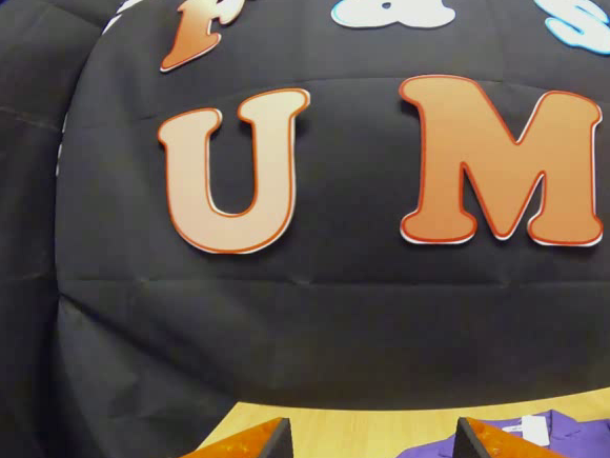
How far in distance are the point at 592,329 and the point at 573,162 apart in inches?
15.03

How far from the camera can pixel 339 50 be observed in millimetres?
535

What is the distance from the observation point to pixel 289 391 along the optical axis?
2.161ft

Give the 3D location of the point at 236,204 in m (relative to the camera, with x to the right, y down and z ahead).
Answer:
(-0.125, -0.052, 0.601)

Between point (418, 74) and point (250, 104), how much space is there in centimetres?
29.5

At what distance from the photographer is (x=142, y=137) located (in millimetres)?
640

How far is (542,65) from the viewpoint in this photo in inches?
17.03

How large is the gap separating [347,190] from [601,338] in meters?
0.624

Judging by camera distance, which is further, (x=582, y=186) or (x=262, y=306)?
(x=262, y=306)

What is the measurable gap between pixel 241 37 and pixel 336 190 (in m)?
0.426

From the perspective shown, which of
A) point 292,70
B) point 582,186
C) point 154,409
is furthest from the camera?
point 154,409

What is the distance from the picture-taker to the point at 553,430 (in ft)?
1.277

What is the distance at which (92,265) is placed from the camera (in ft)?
2.191

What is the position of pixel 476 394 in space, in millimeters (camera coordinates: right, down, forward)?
(355, 390, 558)

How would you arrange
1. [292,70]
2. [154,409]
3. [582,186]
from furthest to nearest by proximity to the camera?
[154,409]
[292,70]
[582,186]

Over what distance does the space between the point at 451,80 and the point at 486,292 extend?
1.396 ft

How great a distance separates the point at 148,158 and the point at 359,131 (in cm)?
42.5

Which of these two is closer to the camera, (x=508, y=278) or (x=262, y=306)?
(x=508, y=278)

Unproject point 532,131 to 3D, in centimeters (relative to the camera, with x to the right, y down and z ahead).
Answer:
(36.2, -20.5, 44.7)

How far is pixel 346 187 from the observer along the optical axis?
549 mm

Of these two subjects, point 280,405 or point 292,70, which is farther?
point 280,405

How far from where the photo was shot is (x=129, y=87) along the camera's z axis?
646 mm

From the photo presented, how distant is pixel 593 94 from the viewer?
0.406 metres
